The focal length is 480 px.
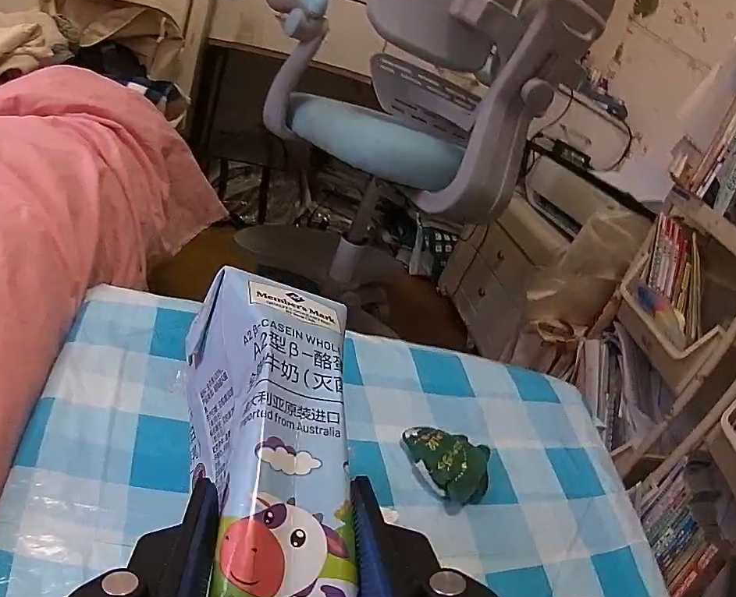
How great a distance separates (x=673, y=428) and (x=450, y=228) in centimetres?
95.2

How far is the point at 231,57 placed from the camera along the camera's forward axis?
4.692ft

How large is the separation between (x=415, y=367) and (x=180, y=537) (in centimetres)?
36.0

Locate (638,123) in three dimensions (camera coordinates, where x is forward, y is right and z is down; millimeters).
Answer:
(1310, 892, -587)

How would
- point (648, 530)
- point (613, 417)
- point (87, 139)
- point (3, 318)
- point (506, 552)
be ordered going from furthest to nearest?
point (613, 417)
point (648, 530)
point (87, 139)
point (506, 552)
point (3, 318)

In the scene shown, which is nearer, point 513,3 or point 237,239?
point 513,3

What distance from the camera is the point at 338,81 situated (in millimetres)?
1152

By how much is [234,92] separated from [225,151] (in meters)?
0.246

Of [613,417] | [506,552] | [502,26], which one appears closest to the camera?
[506,552]

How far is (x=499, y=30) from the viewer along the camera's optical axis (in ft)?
1.818

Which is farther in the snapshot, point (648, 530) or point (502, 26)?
point (648, 530)

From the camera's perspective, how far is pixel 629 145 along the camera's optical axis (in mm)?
1337

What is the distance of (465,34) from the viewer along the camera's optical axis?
61.1 centimetres

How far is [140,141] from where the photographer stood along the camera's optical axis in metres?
0.571

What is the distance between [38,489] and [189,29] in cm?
103.8

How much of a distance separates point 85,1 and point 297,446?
3.493ft

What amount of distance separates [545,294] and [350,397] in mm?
817

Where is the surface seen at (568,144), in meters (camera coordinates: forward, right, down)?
(1.300, 0.606, -0.468)

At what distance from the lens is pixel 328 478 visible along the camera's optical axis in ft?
0.360

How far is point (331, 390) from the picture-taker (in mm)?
133

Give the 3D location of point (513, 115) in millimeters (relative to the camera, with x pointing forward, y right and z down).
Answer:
(631, 213, -262)

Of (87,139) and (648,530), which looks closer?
(87,139)

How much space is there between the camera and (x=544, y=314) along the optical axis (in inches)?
42.86
